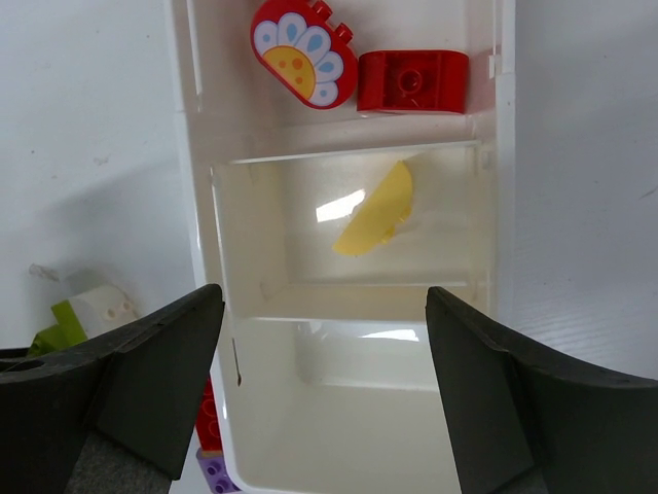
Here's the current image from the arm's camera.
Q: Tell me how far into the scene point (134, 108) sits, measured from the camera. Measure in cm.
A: That's 29.0 cm.
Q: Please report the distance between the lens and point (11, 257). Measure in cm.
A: Around 34.3 cm.
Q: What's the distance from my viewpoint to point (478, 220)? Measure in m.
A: The depth is 0.217 m.
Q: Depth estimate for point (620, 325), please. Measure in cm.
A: Depth: 24.3 cm.
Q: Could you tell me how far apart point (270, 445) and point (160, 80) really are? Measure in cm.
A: Somewhere around 25.3 cm.
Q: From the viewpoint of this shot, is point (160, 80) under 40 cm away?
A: yep
